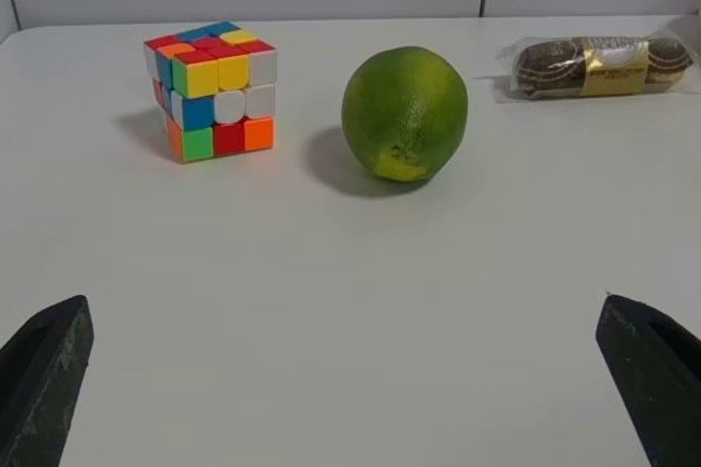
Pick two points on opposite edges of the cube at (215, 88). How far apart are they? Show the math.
Real size ≈ 7.2 cm
Edge pixels: (205, 26), (227, 153)
Size in the image = √((227 - 205)² + (153 - 26)²) = 129 px
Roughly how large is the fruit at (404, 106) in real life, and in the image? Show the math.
Real size ≈ 6.6 cm
Edge pixels: (404, 46), (404, 181)
Size in the image = 181 - 46 = 135 px
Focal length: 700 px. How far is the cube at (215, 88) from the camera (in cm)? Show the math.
Distance from the camera = focal length · real size / size in the image = 700 · 7.2 / 129 = 39.1 cm
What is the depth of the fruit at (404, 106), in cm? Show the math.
Distance from the camera = focal length · real size / size in the image = 700 · 6.6 / 135 = 34.2 cm
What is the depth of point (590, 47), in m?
0.45
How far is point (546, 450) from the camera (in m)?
0.24
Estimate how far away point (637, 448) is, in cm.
23.6
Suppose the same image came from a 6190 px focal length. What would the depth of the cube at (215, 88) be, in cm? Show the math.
Distance from the camera = focal length · real size / size in the image = 6190 · 7.2 / 129 = 345.5 cm
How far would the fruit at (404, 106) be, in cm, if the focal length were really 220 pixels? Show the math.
Distance from the camera = focal length · real size / size in the image = 220 · 6.6 / 135 = 10.8 cm
